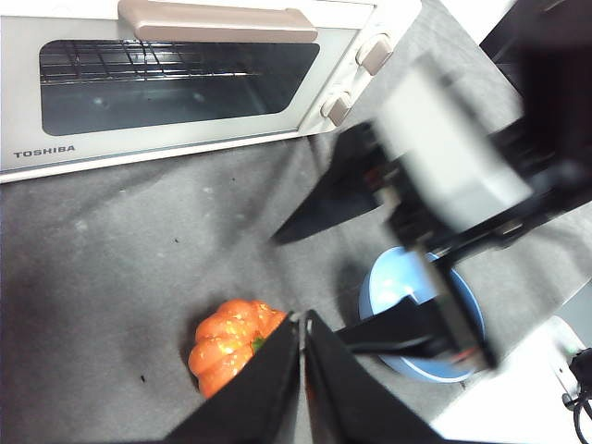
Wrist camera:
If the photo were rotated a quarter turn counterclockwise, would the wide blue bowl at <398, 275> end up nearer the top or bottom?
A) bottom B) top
B
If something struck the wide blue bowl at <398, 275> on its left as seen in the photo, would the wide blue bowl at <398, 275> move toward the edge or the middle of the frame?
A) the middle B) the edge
B
